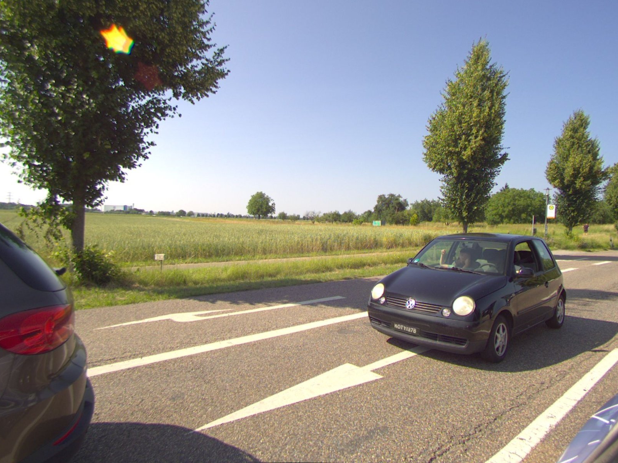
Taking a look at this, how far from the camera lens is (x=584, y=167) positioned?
106 feet

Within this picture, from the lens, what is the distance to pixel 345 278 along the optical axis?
11.2 m

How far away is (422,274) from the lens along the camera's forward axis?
505 centimetres

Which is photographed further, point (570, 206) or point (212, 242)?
point (570, 206)

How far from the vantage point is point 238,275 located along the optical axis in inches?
454

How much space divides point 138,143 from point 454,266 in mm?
7290

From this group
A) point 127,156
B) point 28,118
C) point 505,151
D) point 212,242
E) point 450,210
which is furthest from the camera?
point 450,210

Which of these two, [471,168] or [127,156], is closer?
[127,156]

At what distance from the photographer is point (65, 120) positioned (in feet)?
23.9

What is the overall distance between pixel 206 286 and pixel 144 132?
3915mm

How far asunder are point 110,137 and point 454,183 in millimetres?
17521

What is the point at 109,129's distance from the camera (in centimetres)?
852

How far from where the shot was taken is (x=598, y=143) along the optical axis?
33.2 meters

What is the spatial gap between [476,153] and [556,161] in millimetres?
19602

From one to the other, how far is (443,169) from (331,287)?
48.0ft

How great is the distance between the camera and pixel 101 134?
8.36 m

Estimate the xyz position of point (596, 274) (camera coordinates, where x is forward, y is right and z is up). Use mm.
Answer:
(12910, 9422, -1354)

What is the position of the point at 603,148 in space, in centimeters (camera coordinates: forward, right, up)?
(3360, 2512, 682)

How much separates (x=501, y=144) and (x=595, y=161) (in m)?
18.8

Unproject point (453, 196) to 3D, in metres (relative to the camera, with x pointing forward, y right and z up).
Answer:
(21.27, 7.91, 1.86)

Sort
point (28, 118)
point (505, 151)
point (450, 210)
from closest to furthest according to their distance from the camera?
1. point (28, 118)
2. point (505, 151)
3. point (450, 210)

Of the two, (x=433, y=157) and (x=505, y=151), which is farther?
(x=433, y=157)

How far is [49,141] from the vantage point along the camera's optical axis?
7986 millimetres
